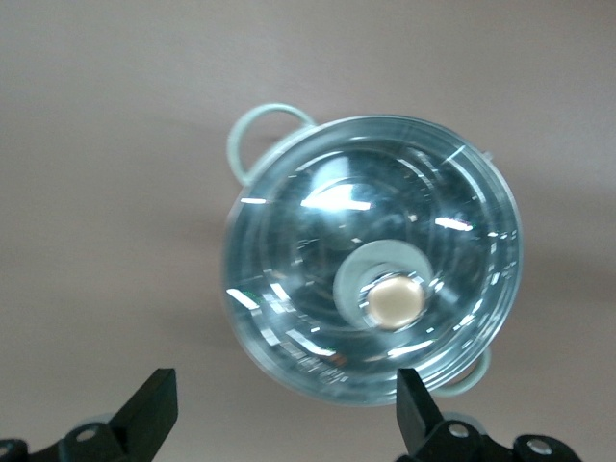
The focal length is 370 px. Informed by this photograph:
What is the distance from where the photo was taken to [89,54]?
36.7 cm

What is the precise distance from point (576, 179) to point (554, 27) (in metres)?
0.17

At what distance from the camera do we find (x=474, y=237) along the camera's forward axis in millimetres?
323

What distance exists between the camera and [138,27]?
366mm

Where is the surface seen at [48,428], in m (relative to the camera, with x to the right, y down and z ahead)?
(-0.318, 0.235, 0.449)

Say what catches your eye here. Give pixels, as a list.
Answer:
- glass lid (374, 258)

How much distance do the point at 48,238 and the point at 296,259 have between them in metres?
0.27

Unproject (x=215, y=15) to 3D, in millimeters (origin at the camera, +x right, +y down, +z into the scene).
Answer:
(-96, -219, 369)

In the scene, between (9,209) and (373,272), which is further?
(9,209)

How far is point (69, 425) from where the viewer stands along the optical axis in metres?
0.45

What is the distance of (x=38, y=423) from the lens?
44.6 centimetres

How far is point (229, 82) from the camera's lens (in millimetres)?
384

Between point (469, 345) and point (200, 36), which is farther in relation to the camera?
point (200, 36)

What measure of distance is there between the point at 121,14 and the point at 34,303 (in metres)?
0.32

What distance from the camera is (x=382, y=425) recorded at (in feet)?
1.60

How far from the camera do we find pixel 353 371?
0.34 meters

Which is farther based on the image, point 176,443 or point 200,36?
point 176,443

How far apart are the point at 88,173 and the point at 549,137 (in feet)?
1.68
